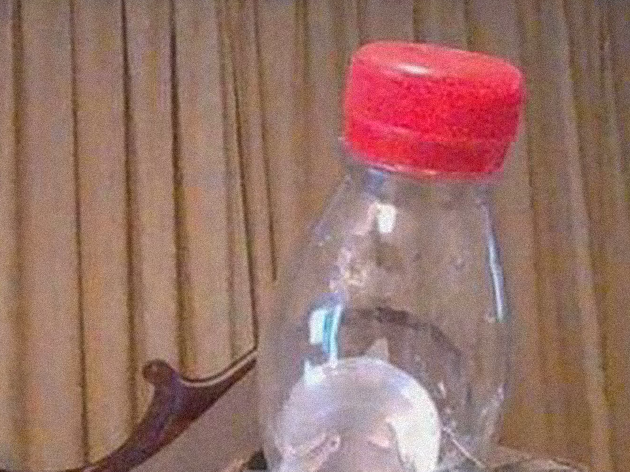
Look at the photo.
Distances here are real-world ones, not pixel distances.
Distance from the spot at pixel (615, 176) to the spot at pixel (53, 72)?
Around 1.89 meters, point to point.
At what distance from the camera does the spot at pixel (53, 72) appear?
It's roughly 2.42 meters from the lens.
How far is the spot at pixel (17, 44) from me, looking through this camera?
Looks like 2.45 meters.
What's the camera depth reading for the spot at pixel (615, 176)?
Depth: 2.52 meters.
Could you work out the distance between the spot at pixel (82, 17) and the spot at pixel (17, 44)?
I'd say 0.23 meters.
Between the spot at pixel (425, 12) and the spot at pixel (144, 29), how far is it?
The distance is about 0.94 meters.
